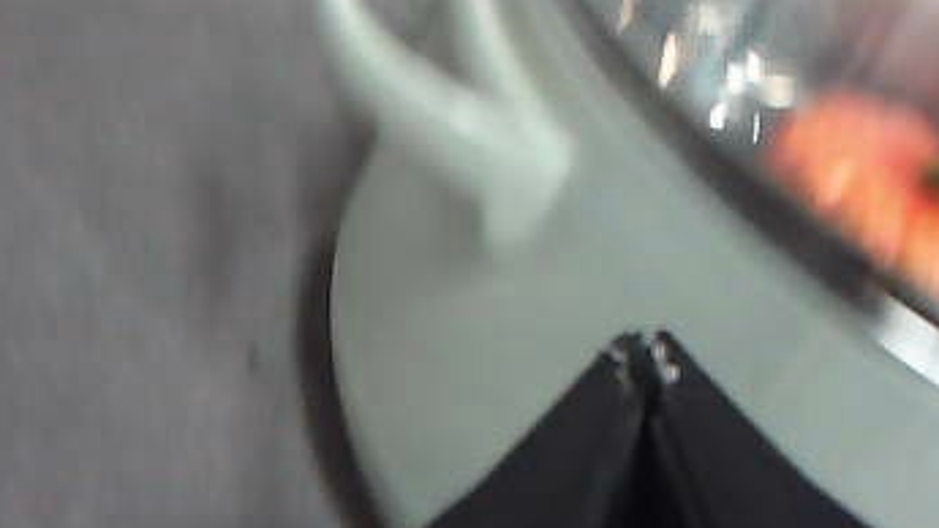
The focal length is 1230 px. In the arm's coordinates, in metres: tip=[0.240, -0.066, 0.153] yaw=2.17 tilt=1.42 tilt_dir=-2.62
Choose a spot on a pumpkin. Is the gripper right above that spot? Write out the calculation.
Pumpkin: pixel (907, 191)
Going straight down, the gripper lands: below the image
Gap right in the image ≈ 0.090 m
Gap up in the image ≈ 0.150 m
Image right, in the arm's axes = (cos(yaw), sin(yaw)) = (cos(2.17), sin(2.17)) = (-0.564, 0.826)
Image up, in the arm's axes = (-sin(yaw), cos(yaw)) = (-0.826, -0.564)
Move = gap right * image right + gap up * image up = 0.090 * (-0.564, 0.826) + 0.150 * (-0.826, -0.564) = (-0.175, -0.010) m
Target = tip + move = (0.240, -0.066) + (-0.175, -0.010) = (0.065, -0.076) m
Distance to move = sqrt((-0.175)^2 + (-0.010)^2) = 0.175 m
Lined up (within 0.02 m)? 0.175 >= 0.02, so no
